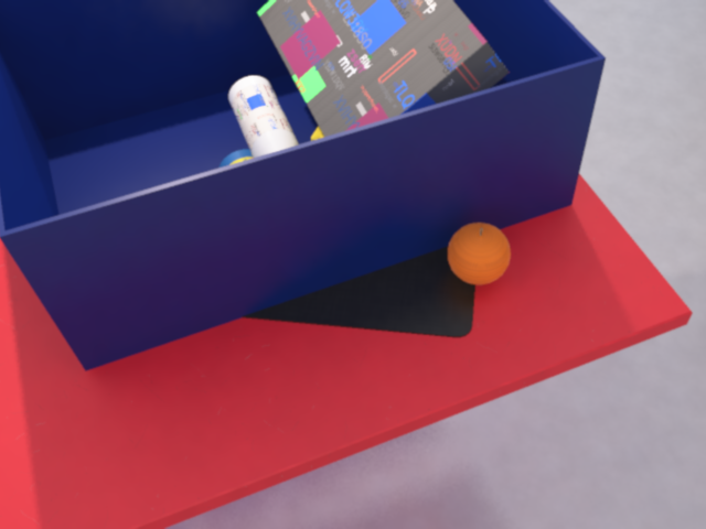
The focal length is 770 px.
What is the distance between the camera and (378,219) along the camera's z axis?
833 mm

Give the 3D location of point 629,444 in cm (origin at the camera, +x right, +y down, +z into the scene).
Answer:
(55.7, 36.4, 152.4)

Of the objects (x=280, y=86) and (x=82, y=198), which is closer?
(x=82, y=198)

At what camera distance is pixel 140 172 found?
1026 mm

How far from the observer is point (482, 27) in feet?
3.333

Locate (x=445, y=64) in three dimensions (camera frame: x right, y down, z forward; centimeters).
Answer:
(9.4, -20.4, 78.0)

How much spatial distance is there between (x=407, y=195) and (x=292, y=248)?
0.135m

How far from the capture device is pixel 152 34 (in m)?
1.019

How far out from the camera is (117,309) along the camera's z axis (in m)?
0.787

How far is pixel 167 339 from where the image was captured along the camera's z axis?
0.851m

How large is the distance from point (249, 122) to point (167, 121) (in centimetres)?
21.5

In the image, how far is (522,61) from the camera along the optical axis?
37.00 inches

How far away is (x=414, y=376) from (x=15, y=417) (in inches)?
16.26

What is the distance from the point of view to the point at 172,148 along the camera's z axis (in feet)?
3.451

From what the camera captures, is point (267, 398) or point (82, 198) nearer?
point (267, 398)

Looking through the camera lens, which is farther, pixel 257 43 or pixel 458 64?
pixel 257 43

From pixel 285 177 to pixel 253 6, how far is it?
40.6 centimetres
